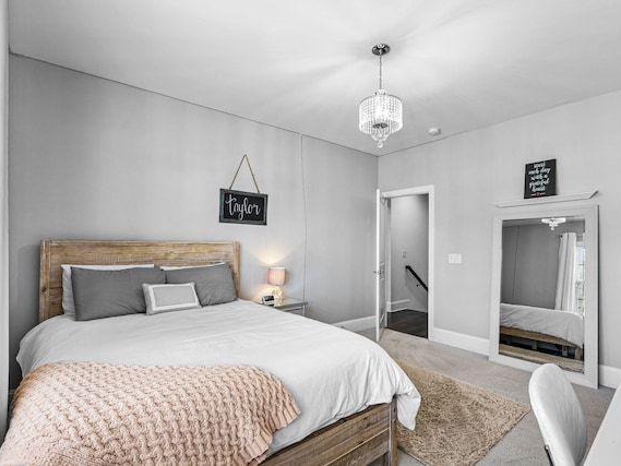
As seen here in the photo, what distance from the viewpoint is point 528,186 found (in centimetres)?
349

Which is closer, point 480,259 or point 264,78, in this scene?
point 264,78

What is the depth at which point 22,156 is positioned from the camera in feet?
8.62

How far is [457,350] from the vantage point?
13.0ft

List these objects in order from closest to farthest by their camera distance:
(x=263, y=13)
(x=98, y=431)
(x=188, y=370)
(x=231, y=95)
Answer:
(x=98, y=431) → (x=188, y=370) → (x=263, y=13) → (x=231, y=95)

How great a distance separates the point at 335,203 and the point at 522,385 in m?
2.95

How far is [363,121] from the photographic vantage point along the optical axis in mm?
2470

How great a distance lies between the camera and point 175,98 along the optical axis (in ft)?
11.0

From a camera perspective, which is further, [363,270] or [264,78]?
[363,270]

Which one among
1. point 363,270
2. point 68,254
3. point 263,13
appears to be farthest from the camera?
point 363,270

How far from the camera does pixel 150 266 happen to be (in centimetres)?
291

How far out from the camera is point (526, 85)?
2914 mm

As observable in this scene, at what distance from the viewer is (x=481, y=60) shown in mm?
2527

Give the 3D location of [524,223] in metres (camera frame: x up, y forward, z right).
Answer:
(0.11, 3.55, 2.32)

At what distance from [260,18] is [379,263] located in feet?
9.61

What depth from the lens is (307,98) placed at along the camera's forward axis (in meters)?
3.30

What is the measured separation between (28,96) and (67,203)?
2.82 ft

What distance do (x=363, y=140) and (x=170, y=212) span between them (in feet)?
8.60

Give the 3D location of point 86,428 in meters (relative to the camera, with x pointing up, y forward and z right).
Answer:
(-0.60, 1.05, -0.69)

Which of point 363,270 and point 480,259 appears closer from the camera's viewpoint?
point 480,259

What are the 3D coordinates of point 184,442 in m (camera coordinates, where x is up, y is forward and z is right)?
(-0.72, 1.15, -0.43)

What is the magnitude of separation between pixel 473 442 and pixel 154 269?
2.71 m

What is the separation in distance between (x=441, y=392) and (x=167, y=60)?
11.5ft
